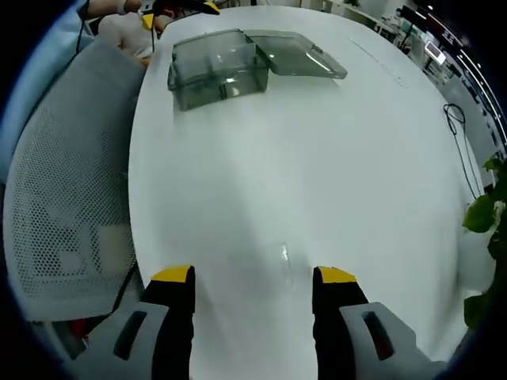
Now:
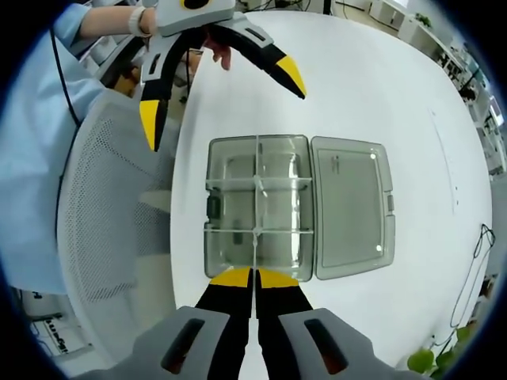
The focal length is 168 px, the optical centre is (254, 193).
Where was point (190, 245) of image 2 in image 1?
[153, 115]
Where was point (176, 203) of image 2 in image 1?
[142, 98]
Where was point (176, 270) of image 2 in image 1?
[134, 147]
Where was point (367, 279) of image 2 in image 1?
[343, 102]
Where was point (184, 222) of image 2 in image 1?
[149, 104]
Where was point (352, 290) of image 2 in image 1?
[336, 110]
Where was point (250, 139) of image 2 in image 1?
[202, 37]
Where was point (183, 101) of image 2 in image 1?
hidden
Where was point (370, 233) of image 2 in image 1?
[313, 61]
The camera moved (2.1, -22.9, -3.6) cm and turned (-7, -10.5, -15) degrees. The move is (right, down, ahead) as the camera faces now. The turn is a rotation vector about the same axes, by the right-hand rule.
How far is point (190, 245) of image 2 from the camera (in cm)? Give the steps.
Same point in image 1: (153, 115)
Lens distortion: too large to triangulate
Estimated depth ~ 21.8 cm
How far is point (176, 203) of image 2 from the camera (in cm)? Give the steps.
Same point in image 1: (142, 98)
Lens distortion: too large to triangulate
Estimated depth ~ 23.1 cm
